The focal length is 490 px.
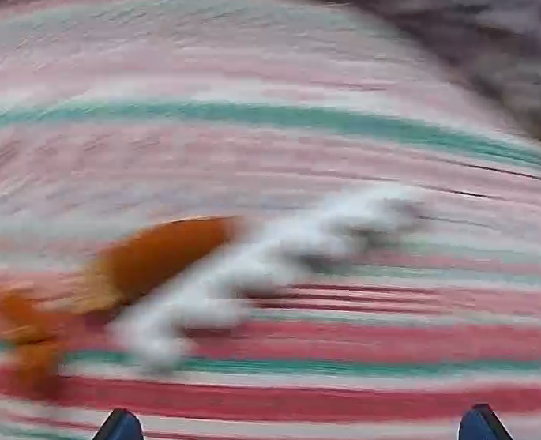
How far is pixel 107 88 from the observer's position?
27.7 cm

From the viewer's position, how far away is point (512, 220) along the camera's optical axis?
0.241 m

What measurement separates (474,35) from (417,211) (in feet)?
0.763

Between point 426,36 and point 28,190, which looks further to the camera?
point 426,36

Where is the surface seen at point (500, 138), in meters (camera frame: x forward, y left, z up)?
(0.279, -0.142, 0.055)

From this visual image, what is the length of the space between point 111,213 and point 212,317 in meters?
0.078

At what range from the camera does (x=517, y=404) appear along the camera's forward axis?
7.08 inches

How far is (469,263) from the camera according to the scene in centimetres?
22.3

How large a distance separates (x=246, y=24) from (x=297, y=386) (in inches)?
9.82

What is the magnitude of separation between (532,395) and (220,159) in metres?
0.188

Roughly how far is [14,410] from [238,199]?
0.143 m

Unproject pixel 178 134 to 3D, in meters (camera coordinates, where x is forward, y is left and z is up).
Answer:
(0.254, 0.049, 0.046)

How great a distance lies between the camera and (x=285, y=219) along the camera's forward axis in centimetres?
23.0

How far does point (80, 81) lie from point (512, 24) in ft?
1.104

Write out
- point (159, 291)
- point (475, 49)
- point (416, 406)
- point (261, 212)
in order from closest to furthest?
point (416, 406)
point (159, 291)
point (261, 212)
point (475, 49)

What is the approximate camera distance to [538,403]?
0.589 feet

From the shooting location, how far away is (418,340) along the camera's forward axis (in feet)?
0.653

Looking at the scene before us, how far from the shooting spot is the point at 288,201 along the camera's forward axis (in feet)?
0.772

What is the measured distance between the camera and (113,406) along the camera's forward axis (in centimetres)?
18.1

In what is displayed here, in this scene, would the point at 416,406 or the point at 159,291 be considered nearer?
the point at 416,406

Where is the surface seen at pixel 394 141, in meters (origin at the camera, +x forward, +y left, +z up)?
(0.264, -0.068, 0.045)

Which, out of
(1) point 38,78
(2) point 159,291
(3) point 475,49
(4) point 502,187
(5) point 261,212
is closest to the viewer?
(2) point 159,291
